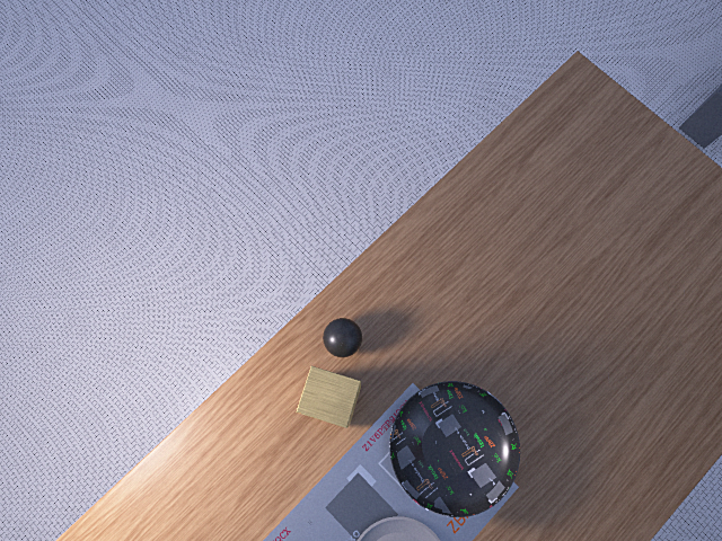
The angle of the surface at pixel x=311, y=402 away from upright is 90 degrees.
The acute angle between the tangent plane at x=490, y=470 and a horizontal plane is 28 degrees.
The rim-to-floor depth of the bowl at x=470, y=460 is 5.3cm.
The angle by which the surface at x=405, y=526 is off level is 23 degrees.
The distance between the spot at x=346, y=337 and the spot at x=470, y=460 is 28.9cm.
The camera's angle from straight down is 14 degrees.
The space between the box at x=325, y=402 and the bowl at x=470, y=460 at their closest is 6.6cm.
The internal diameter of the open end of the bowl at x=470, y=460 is 20.2cm.
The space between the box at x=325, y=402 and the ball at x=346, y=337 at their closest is 3.4cm.
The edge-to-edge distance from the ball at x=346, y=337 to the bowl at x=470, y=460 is 11.5cm.
